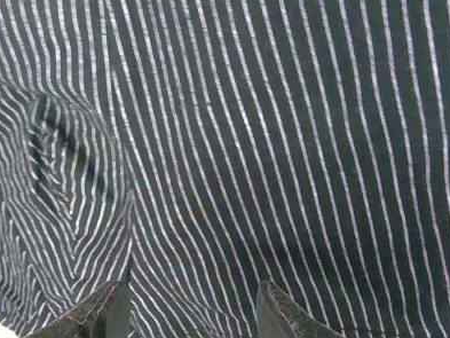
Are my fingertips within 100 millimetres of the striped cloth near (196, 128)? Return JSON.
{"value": true}
